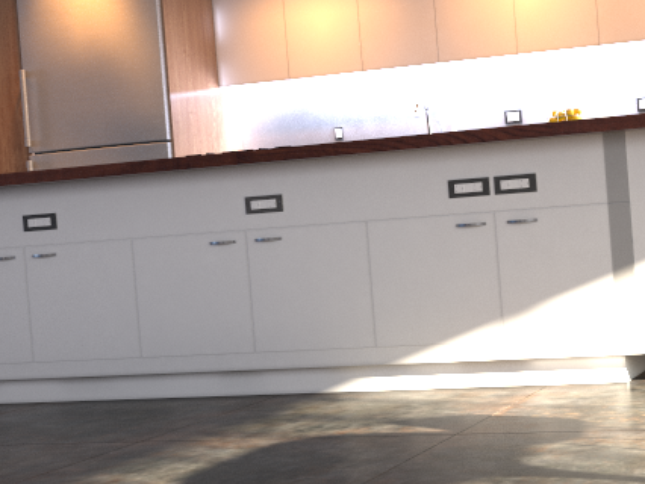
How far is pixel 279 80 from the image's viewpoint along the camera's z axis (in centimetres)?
830

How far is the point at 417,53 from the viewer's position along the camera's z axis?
7873mm

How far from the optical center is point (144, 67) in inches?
314

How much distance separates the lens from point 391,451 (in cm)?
386

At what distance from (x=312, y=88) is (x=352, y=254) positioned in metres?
3.42

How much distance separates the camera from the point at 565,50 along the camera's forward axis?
7.55 meters

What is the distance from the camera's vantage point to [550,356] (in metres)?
4.85

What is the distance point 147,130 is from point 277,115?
929mm

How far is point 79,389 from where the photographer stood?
583 centimetres

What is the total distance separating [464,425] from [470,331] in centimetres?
84

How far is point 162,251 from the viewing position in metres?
5.55

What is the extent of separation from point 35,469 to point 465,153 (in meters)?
1.86

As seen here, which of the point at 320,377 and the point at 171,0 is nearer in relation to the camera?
the point at 320,377

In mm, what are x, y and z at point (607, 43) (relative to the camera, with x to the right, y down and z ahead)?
(1584, -1117, 7358)

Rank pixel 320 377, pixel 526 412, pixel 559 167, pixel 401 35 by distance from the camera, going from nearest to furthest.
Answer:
pixel 526 412 < pixel 559 167 < pixel 320 377 < pixel 401 35

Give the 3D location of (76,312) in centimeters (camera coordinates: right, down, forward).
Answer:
(-99, 29, 574)

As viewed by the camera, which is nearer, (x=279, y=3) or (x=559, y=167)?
(x=559, y=167)

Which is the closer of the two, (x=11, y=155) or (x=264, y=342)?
(x=264, y=342)

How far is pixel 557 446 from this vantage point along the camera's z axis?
12.0ft

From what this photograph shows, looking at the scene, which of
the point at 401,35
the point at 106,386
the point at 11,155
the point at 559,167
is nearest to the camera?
the point at 559,167

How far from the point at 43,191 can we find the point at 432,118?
9.77ft

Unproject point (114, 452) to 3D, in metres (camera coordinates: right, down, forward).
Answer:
(-0.64, 0.66, 4.35)

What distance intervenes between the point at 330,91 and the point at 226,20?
765 millimetres
